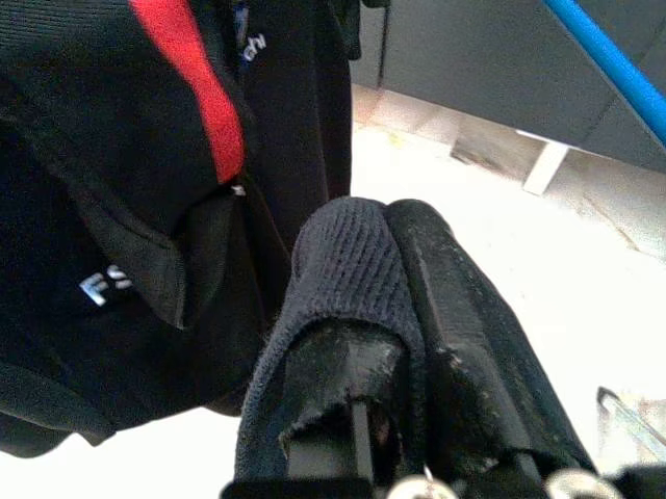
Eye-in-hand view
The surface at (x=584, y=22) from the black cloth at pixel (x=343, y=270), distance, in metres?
about 0.198 m
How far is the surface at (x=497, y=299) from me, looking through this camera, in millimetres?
about 65 mm
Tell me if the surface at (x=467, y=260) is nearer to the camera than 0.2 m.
yes
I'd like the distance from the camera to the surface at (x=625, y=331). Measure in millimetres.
about 763 mm
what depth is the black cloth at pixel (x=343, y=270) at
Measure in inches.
about 2.5 in
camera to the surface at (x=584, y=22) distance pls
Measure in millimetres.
about 189 mm
